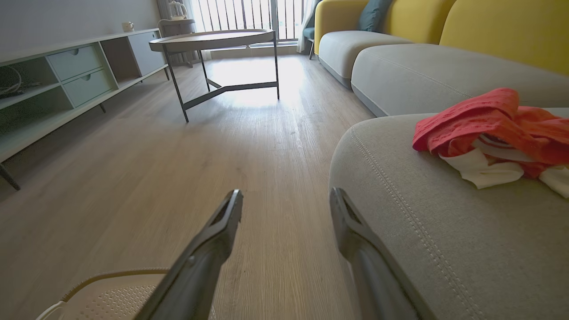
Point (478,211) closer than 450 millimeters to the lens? Yes
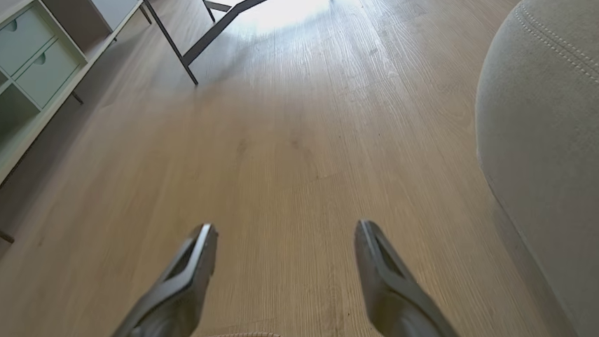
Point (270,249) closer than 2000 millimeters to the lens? Yes
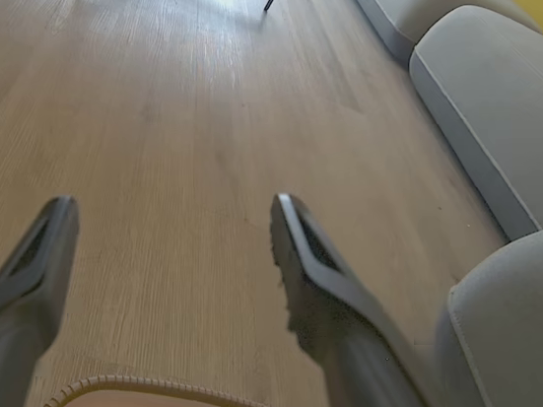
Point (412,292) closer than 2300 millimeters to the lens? Yes
